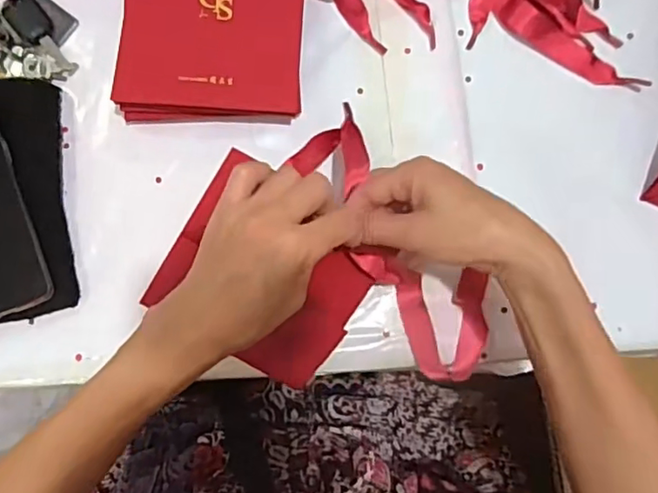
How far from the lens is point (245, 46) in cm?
43.5

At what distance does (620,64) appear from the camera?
0.493 metres

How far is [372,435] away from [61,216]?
0.326 m

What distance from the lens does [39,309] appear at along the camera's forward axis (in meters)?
0.415

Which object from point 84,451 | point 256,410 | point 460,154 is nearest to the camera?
point 84,451

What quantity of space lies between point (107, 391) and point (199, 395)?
8.39 inches

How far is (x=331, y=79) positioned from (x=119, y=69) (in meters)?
0.169

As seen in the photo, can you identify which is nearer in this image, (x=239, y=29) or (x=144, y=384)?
(x=144, y=384)

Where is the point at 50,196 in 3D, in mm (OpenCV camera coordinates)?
(-222, -39, 431)

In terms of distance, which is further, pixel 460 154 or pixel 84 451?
pixel 460 154

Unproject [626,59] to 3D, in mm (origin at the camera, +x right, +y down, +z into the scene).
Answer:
(232, -150, 493)

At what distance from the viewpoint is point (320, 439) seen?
1.555 ft

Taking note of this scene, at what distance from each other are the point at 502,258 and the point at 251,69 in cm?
22.8

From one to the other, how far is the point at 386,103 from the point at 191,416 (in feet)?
1.059

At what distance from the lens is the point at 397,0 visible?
480mm

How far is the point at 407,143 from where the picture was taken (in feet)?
1.539

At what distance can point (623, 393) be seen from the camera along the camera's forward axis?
1.173 feet

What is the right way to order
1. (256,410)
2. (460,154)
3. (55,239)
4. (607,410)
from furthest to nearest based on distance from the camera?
(256,410) > (460,154) > (55,239) > (607,410)

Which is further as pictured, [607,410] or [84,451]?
[607,410]

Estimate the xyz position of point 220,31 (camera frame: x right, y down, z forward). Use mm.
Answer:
(-85, -167, 435)

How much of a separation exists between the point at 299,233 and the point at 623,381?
203 mm

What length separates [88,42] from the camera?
456mm

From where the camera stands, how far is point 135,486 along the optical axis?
443 millimetres
